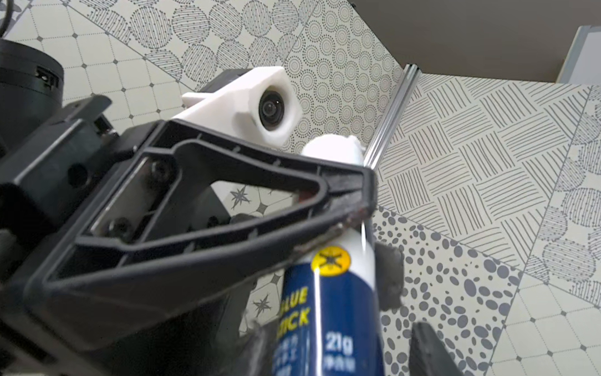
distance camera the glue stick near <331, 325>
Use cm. Approximately 8.0 centimetres.
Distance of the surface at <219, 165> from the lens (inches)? I'd say 4.9 inches.
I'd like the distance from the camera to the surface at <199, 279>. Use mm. Roughly 94 millimetres from the viewpoint.
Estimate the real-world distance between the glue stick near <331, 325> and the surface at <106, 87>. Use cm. Best guess: 60.4 centimetres.
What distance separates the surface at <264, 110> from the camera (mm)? Close to 188 millimetres.
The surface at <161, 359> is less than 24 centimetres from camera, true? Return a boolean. true
